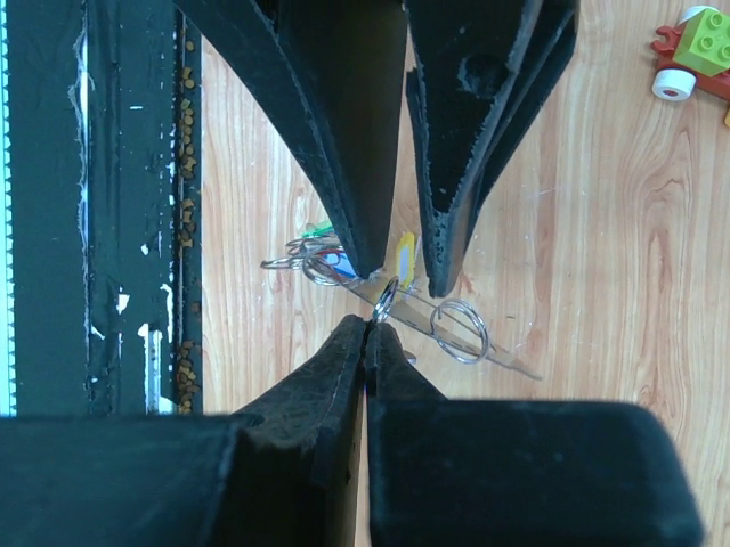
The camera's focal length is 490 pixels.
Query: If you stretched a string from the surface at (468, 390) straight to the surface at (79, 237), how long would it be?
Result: Approximately 320 mm.
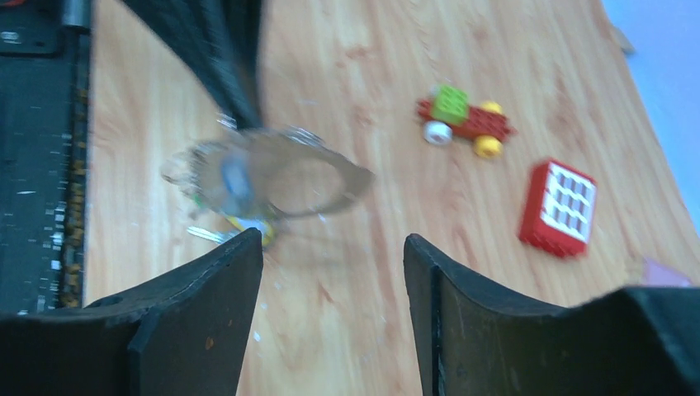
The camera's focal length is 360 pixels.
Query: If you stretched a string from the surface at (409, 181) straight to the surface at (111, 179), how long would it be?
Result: Approximately 295 mm.
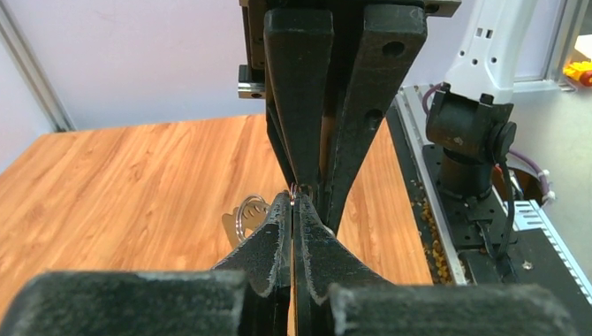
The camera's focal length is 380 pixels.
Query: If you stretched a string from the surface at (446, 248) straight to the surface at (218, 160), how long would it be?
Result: Approximately 378 mm.
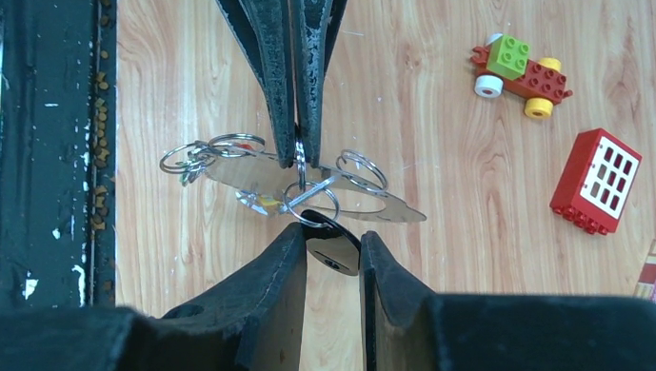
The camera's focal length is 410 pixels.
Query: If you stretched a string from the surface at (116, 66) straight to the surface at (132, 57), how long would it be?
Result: Approximately 15 mm.
